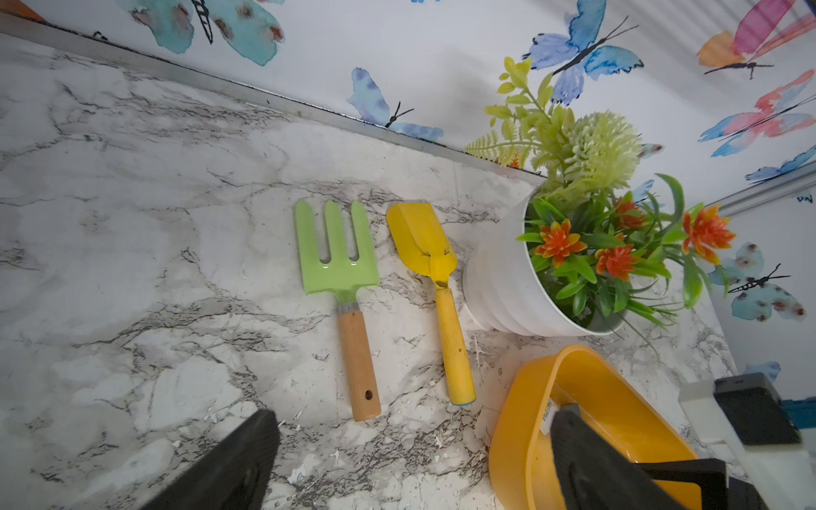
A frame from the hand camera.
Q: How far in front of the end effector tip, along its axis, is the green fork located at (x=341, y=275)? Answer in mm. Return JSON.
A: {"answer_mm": 171}
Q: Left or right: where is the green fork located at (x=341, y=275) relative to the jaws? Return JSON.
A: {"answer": "left"}
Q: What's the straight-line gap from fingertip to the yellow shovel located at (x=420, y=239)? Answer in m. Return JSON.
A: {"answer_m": 0.212}
